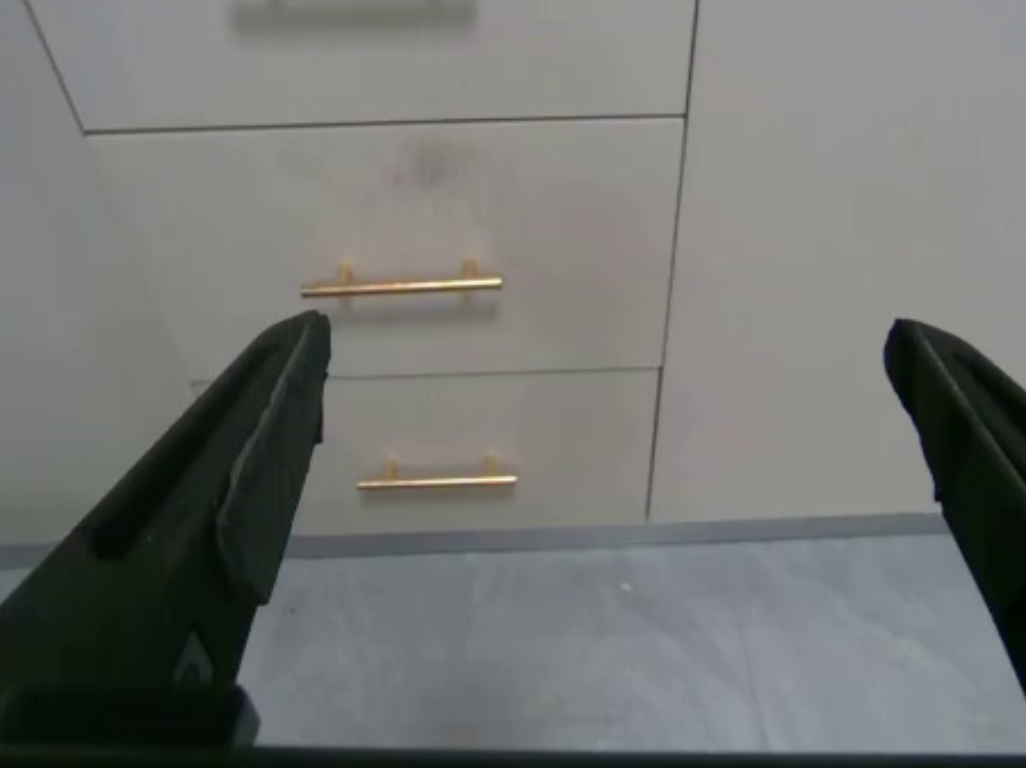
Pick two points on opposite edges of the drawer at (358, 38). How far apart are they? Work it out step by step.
Actual size: about 38.7 cm
Edges: (46, 38), (689, 38)
Size in the image = 689 - 46 = 643 px
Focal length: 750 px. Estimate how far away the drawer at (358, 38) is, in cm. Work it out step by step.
Depth = focal length * actual size / size in the image = 750 * 38.7 / 643 = 45.1 cm
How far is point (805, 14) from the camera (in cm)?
45.8
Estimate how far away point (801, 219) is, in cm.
54.9
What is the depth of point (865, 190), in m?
0.536
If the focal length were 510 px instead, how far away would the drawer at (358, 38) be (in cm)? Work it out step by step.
Depth = focal length * actual size / size in the image = 510 * 38.7 / 643 = 30.7 cm
